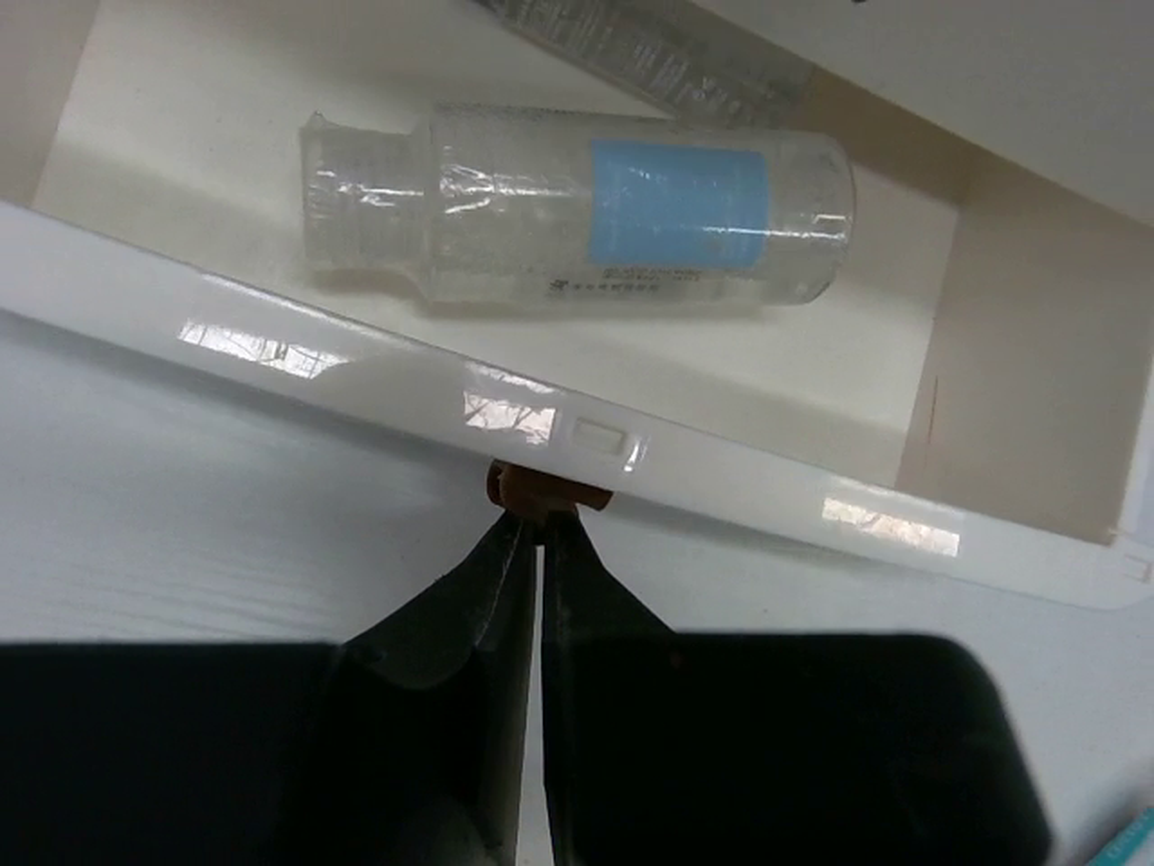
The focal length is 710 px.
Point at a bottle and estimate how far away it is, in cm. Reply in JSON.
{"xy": [498, 206], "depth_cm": 14.2}
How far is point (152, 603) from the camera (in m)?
0.163
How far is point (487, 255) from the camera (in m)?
0.144
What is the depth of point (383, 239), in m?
0.143
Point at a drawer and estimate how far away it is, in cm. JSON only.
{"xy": [943, 419], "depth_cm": 20.0}
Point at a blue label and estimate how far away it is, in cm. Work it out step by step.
Pixel: (671, 206)
Edge pixels: (677, 265), (681, 146)
Apparent size = sqrt((681 - 677)^2 + (265 - 146)^2) = 119 px
Physical size ≈ 2.5 cm
Depth = focal length * physical size / apparent size = 710 * 2.5 / 119 = 14.9 cm
